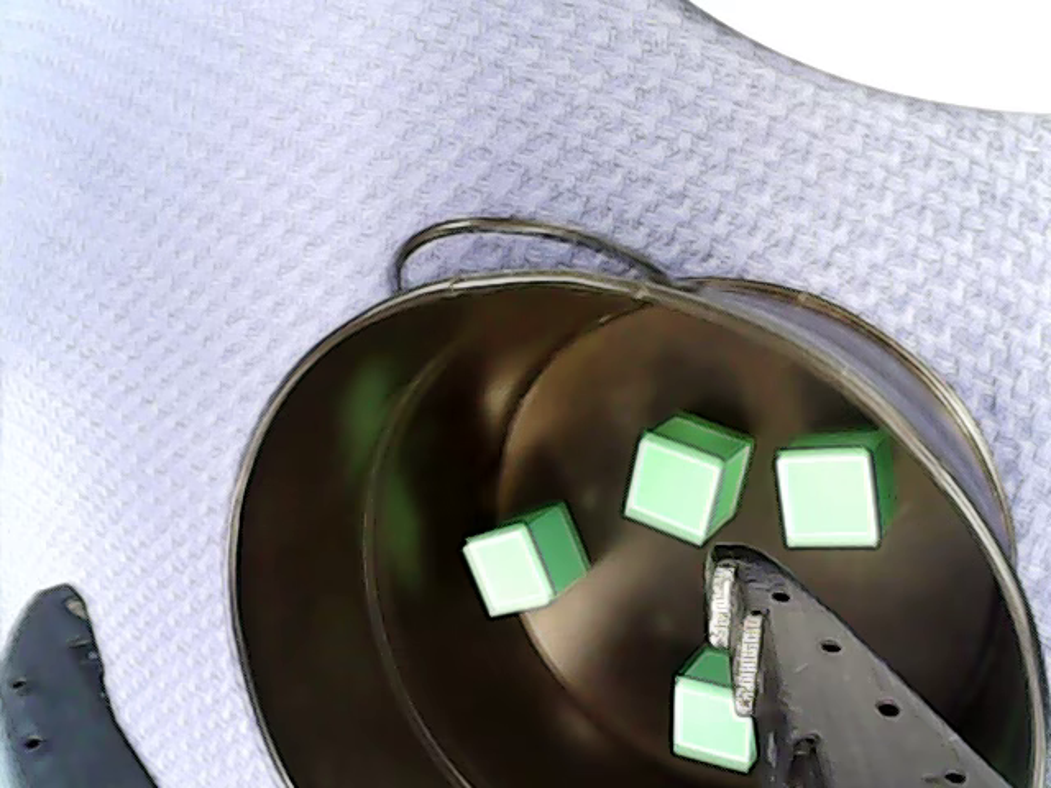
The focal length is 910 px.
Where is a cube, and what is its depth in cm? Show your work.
Location: (692, 460)
Edge pixels: (665, 532), (708, 422)
Size in pixels = √((708 - 665)² + (532 - 422)²) = 118 px
Actual size ≈ 3.2 cm
Distance = focal length × actual size / size in pixels = 910 × 3.2 / 118 = 24.7 cm
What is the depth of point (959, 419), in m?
0.21
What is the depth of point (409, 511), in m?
0.27
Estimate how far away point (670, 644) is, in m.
0.27
